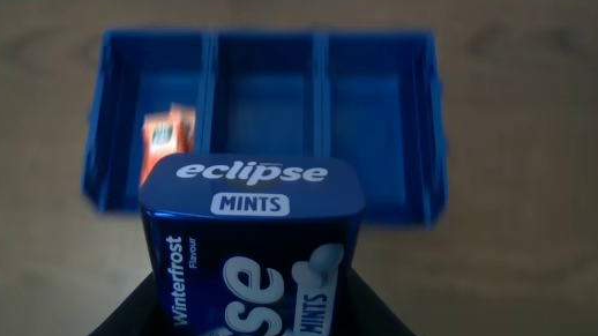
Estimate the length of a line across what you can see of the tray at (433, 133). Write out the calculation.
Actual span ~ 29.4 cm
Opposite edges: (88, 126), (444, 129)
Span in pixels = sqrt((444 - 88)**2 + (129 - 126)**2) = 356 px
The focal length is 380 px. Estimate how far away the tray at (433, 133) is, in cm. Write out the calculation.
Depth = focal length * actual span / span in pixels = 380 * 29.4 / 356 = 31.4 cm
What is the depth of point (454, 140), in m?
0.39
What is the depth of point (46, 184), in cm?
38.9
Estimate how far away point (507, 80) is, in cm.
40.7
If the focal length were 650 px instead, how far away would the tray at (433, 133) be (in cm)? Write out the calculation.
Depth = focal length * actual span / span in pixels = 650 * 29.4 / 356 = 53.7 cm
